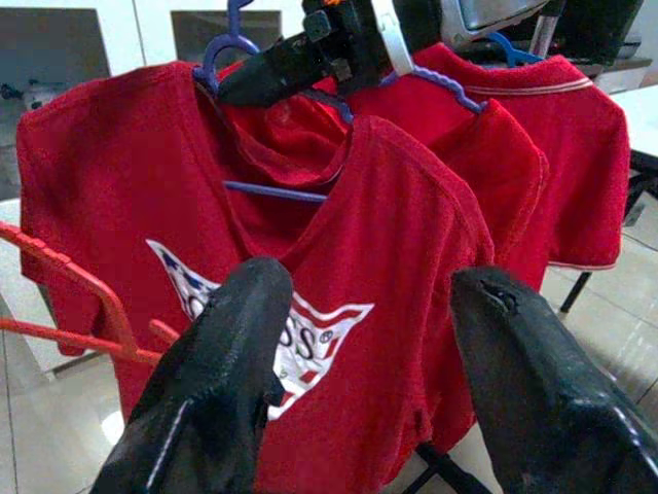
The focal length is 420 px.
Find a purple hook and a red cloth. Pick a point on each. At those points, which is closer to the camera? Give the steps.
Purple hook: pixel (204, 74), depth ≈ 26.1 cm
Red cloth: pixel (126, 160), depth ≈ 30.4 cm
Compare the depths: 26.1 < 30.4
Answer: purple hook
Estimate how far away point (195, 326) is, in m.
0.072
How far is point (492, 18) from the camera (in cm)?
21.7
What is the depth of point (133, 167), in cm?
30.6
